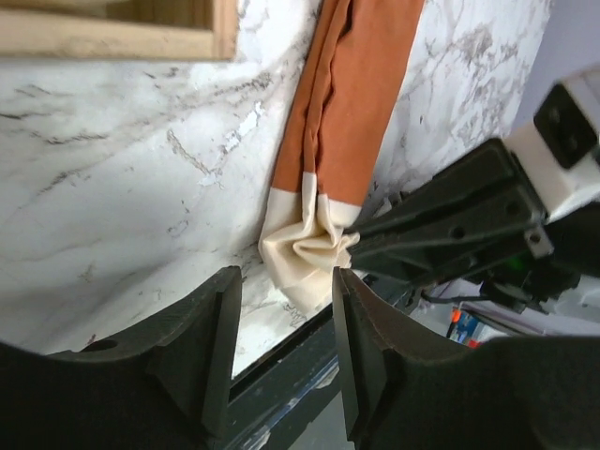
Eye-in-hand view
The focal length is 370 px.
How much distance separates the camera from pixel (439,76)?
Approx. 0.313 meters
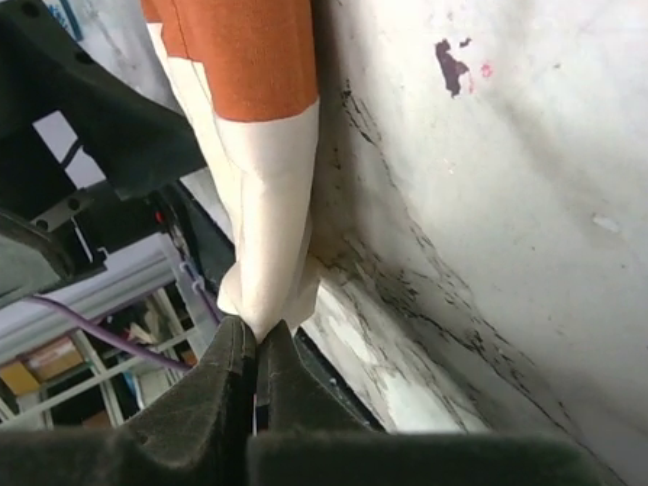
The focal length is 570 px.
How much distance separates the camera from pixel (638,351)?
Approx. 0.073 meters
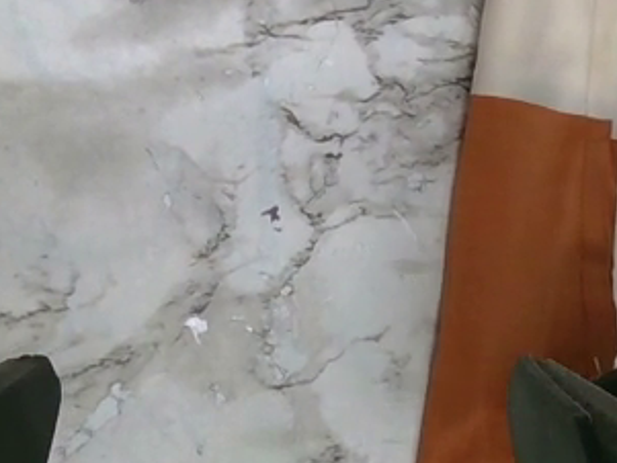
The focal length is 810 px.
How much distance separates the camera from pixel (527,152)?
Approx. 0.316 meters
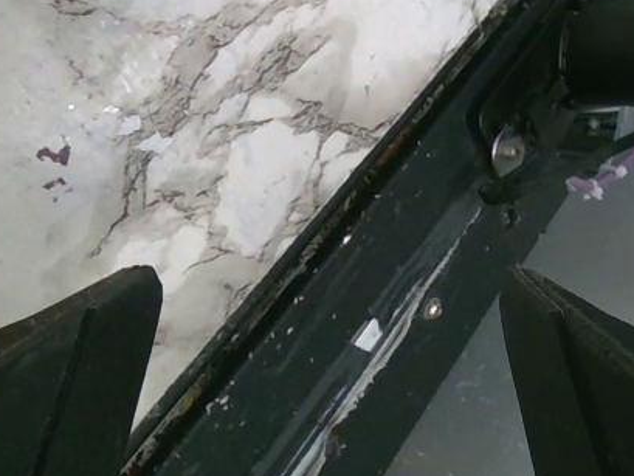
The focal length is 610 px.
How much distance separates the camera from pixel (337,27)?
Approx. 0.252 meters
